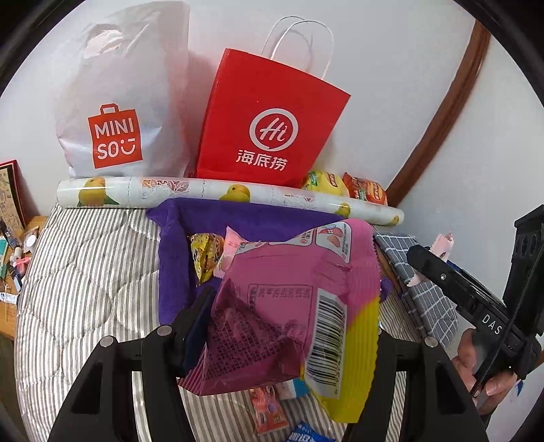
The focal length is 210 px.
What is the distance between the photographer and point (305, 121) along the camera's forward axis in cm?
32.0

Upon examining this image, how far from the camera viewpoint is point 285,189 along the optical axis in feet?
1.256

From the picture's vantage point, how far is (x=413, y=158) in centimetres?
58.5

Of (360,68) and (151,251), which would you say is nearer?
(151,251)

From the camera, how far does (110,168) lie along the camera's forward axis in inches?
9.81

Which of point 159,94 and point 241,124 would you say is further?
point 241,124

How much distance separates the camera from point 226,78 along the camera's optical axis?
23.5 cm

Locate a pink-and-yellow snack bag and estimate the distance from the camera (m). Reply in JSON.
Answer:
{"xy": [292, 306], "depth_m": 0.077}

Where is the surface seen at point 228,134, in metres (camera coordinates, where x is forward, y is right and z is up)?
(0.314, -0.066, 0.168)

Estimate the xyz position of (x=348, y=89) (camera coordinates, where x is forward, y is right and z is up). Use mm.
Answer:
(386, 194, 352)

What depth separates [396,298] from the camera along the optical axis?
37.7cm

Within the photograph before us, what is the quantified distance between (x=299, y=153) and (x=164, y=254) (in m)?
0.296

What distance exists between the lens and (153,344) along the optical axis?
6.3cm

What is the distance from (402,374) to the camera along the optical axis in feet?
0.813

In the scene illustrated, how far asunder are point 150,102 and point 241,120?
0.148 meters

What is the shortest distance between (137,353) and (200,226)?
27.5 cm

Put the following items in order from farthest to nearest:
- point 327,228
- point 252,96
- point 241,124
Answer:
point 241,124 > point 252,96 > point 327,228
